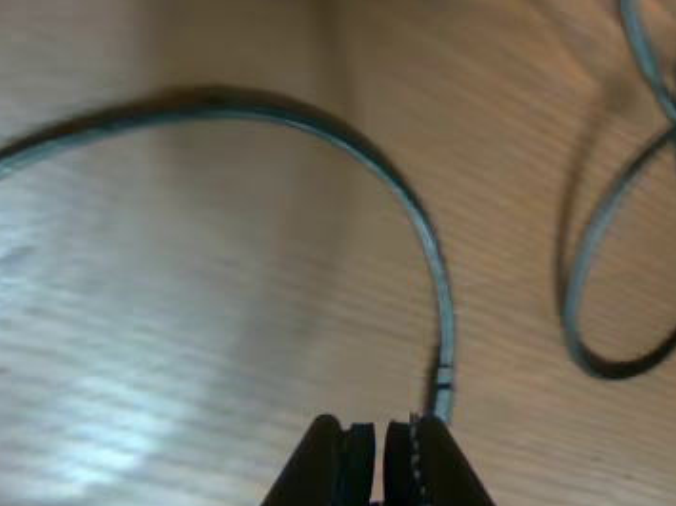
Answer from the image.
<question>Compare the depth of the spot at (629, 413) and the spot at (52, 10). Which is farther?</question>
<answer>the spot at (629, 413)</answer>
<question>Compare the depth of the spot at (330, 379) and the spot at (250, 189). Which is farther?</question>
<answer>the spot at (330, 379)</answer>
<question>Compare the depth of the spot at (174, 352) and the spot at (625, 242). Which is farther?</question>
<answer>the spot at (625, 242)</answer>
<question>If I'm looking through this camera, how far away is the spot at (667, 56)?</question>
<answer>20.0 cm</answer>
